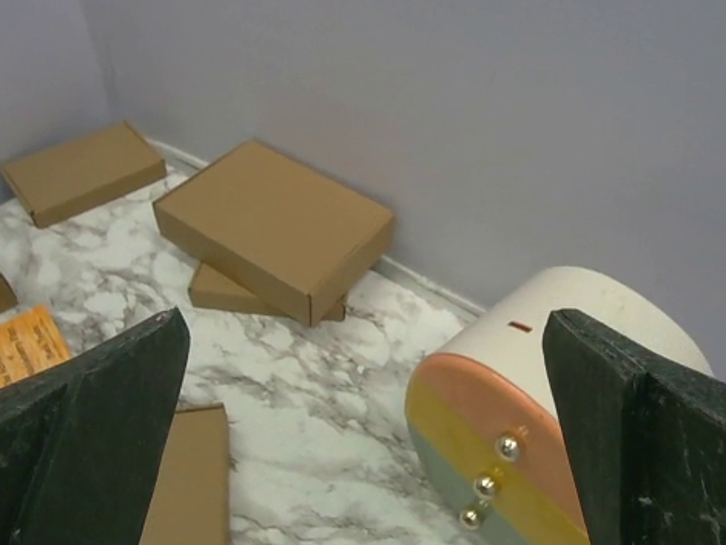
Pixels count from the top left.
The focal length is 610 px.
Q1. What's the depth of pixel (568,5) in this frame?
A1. Looks like 0.524 meters.

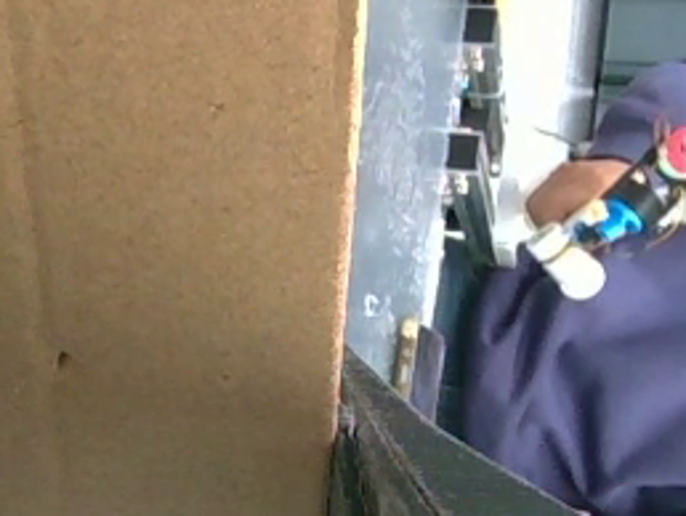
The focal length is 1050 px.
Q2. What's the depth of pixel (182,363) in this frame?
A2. Looks like 0.103 meters.

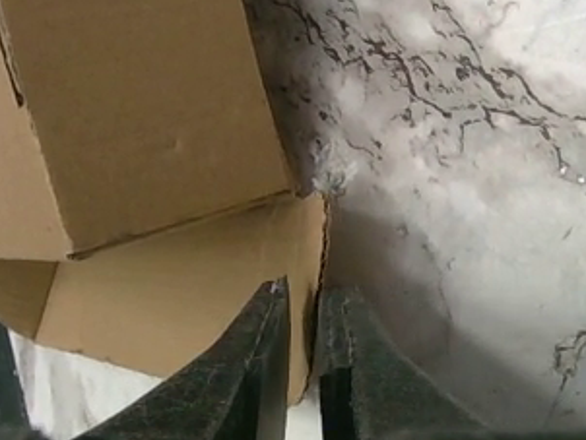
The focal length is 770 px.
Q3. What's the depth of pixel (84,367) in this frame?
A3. Looks like 0.308 meters.

